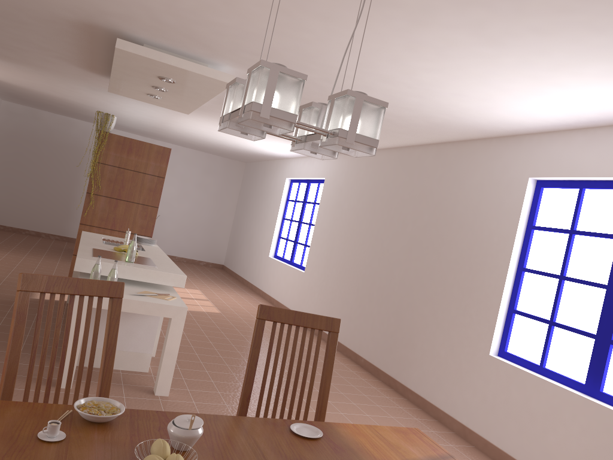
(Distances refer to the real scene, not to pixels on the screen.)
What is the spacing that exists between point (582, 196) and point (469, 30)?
184 centimetres

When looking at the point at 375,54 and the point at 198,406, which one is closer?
the point at 375,54

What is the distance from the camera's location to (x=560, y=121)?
3.74 metres

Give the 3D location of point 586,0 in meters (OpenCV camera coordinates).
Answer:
(1.11, -0.90, 2.09)

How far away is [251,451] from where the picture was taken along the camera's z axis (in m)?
1.49

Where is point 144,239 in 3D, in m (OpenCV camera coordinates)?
(-1.79, 0.11, 5.87)

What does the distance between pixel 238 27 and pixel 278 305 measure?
5.81m

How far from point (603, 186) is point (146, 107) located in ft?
18.8

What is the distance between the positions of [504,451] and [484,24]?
2.98 meters

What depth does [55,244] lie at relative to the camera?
1015cm

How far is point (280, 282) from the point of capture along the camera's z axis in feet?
28.5

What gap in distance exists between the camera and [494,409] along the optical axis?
13.2 feet

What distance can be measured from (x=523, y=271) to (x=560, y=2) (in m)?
2.46

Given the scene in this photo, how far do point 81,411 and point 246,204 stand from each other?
10.1 m

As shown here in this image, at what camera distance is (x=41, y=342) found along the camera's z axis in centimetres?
430

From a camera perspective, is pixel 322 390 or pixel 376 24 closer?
pixel 322 390

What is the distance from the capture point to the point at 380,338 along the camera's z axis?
5.66 metres

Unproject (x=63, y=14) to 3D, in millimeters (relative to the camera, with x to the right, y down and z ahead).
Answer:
(-1748, -1550, 3814)

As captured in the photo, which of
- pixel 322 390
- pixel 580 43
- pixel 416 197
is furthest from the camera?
pixel 416 197

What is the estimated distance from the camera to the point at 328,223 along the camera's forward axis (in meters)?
7.43

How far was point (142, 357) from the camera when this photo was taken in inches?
163

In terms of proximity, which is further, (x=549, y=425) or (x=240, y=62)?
(x=240, y=62)

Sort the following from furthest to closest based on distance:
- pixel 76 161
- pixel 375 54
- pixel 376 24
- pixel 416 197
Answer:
pixel 76 161, pixel 416 197, pixel 375 54, pixel 376 24
